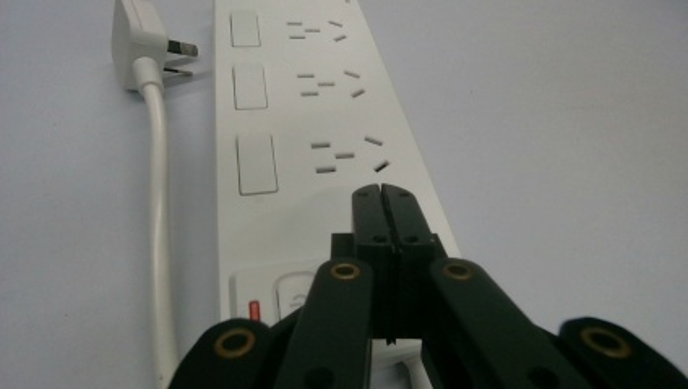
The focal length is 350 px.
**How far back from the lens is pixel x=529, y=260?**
approximately 6.2 inches

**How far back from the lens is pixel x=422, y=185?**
approximately 5.6 inches

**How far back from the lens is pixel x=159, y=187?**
approximately 5.1 inches

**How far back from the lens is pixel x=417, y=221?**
approximately 3.4 inches

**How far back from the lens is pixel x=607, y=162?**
approximately 7.9 inches

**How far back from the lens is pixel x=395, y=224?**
approximately 3.3 inches

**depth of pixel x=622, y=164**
approximately 7.9 inches

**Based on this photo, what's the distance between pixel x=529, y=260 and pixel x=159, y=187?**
approximately 6.2 inches

